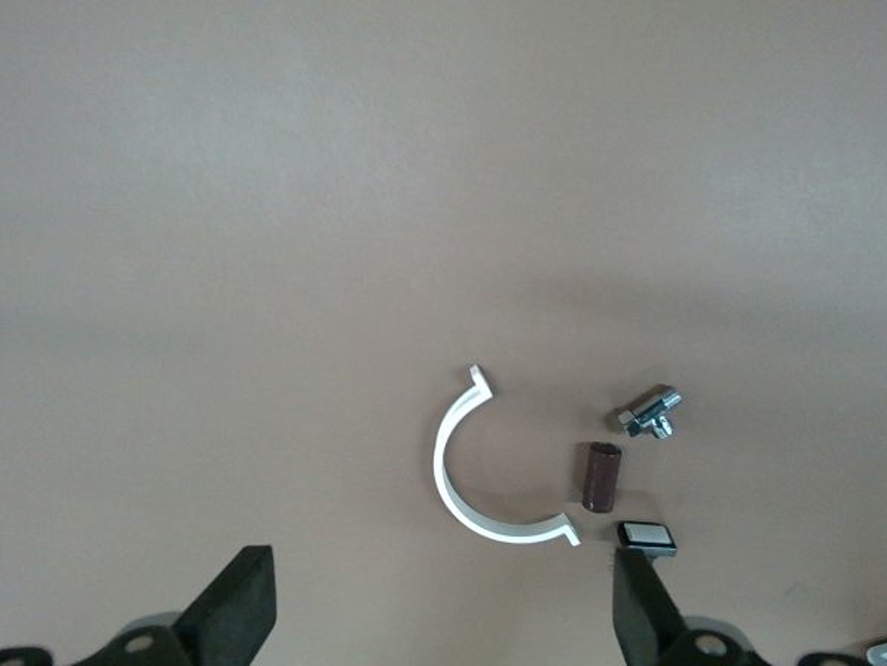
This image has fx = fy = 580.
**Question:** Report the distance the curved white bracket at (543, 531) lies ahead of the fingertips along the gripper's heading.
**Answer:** 15.0 inches

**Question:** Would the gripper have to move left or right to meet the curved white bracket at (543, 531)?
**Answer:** right

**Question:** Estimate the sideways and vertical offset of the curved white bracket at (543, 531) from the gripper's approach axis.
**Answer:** right: 2.8 inches and down: 5.3 inches

